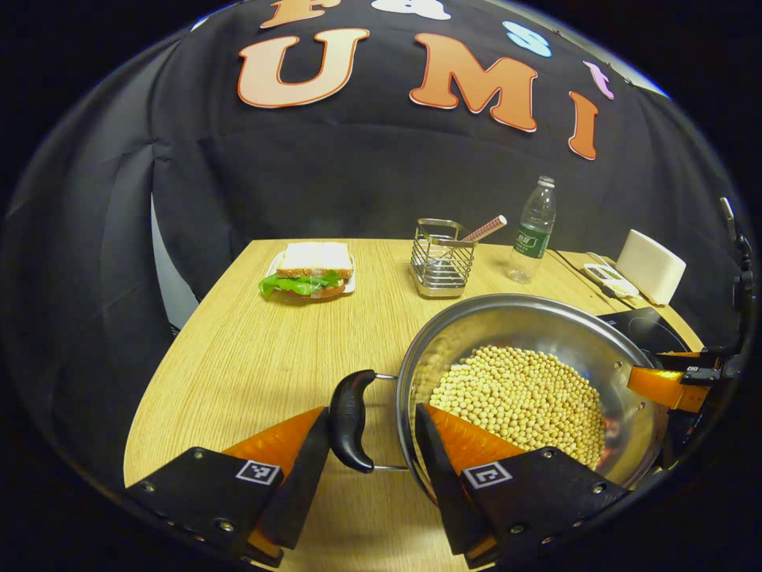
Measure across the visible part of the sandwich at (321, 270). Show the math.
True size ≈ 10.7 cm
Edges: (276, 270), (353, 270)
Size in the image = 353 - 276 = 77 px
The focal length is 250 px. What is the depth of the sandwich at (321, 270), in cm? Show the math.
Distance from the camera = focal length × true size / size in the image = 250 × 10.7 / 77 = 34.7 cm
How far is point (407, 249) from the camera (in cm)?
53.2
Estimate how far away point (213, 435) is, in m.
0.15
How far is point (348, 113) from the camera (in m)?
0.45
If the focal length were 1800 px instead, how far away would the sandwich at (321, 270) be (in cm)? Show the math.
Distance from the camera = focal length × true size / size in the image = 1800 × 10.7 / 77 = 250.1 cm
